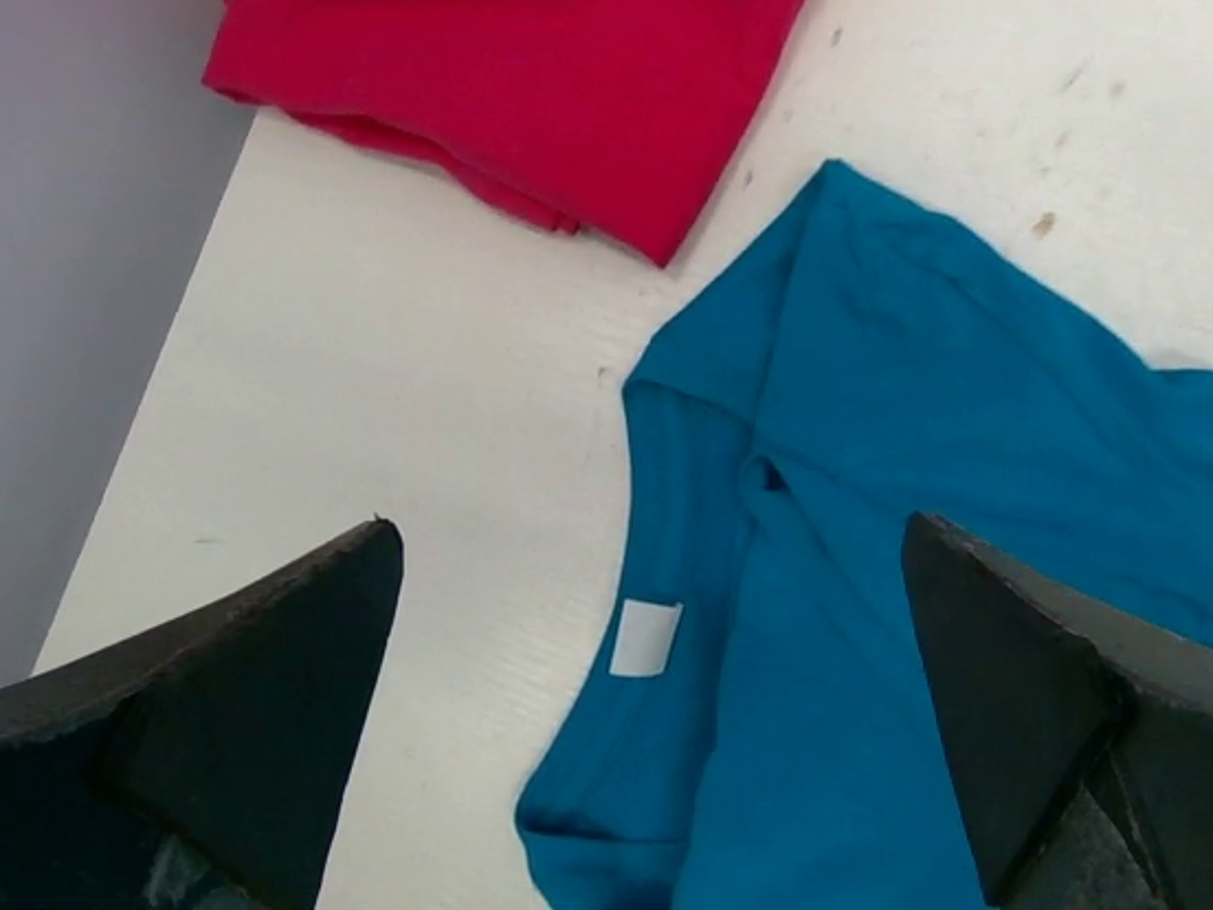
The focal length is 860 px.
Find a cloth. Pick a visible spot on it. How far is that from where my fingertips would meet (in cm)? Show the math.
Where the fingertips would meet: at (652, 531), depth ≈ 14.8 cm
Cloth: at (557, 29), depth ≈ 30.6 cm
Ahead = object depth - fingertip depth = 30.6 - 14.8 = 15.8 cm
Right of the fingertips ≈ -4.3 cm
Down from the fingertips ≈ -15.4 cm
Total distance = sqrt(ahead^2 + right^2 + down^2) = sqrt(15.8^2 + (-4.3)^2 + (-15.4)^2) = 22.5 cm
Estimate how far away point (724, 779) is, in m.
0.29
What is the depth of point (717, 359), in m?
0.30
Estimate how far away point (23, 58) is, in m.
0.29
